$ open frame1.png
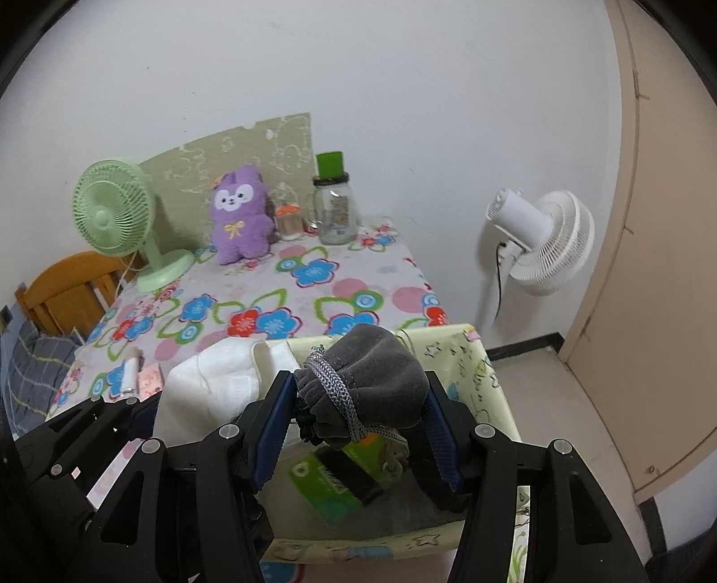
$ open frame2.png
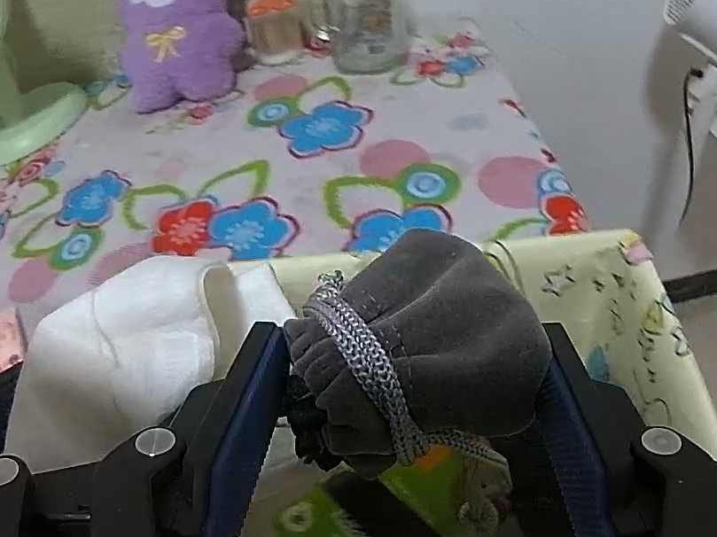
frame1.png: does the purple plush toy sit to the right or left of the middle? left
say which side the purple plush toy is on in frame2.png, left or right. left
